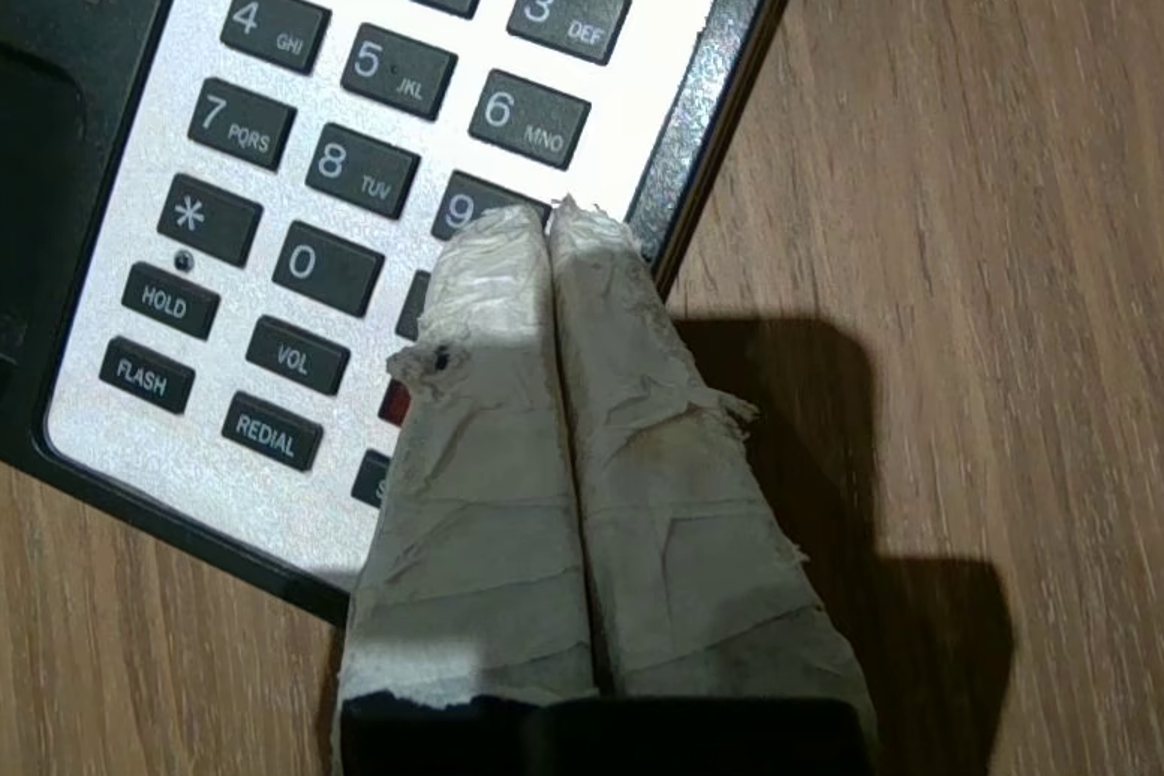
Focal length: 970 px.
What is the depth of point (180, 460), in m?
0.153
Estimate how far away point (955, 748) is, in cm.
15.8
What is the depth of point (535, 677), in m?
0.070
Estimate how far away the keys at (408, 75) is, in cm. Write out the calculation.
Real size ≈ 1.5 cm
Endpoints: (351, 55), (445, 88)
Size in pixels = √((445 − 351)² + (88 − 55)²) = 100 px
Distance from the camera = focal length × real size / size in pixels = 970 × 1.5 / 100 = 14.6 cm
